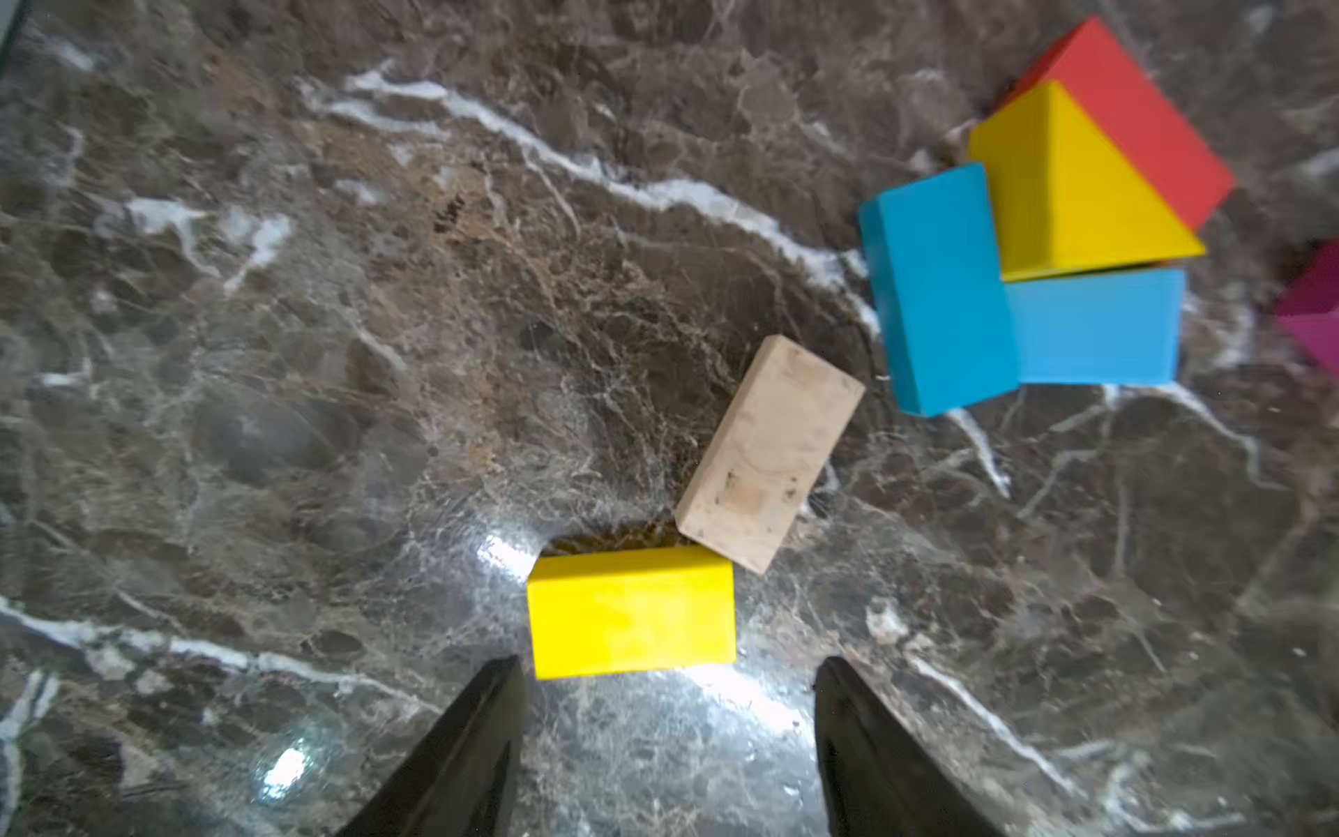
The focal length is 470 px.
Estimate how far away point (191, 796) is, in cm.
15.6
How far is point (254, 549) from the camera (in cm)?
14.5
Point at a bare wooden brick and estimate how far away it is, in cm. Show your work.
Position in the image: (771, 452)
Edges: (715, 551), (819, 357)
Span in pixels = sqrt((819 - 715)^2 + (551 - 357)^2) = 220 px
Physical span ≈ 6.0 cm
Distance = focal length * physical span / span in pixels = 470 * 6.0 / 220 = 12.8 cm
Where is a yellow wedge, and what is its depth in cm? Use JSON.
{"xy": [1065, 189], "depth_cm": 11.2}
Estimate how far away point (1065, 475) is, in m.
0.152
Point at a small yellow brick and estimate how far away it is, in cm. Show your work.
Position in the image: (630, 612)
Edges: (530, 619), (733, 604)
Span in pixels = sqrt((733 - 530)^2 + (619 - 604)^2) = 204 px
Physical span ≈ 5.9 cm
Distance = focal length * physical span / span in pixels = 470 * 5.9 / 204 = 13.6 cm
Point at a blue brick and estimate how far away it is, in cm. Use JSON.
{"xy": [939, 290], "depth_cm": 12.8}
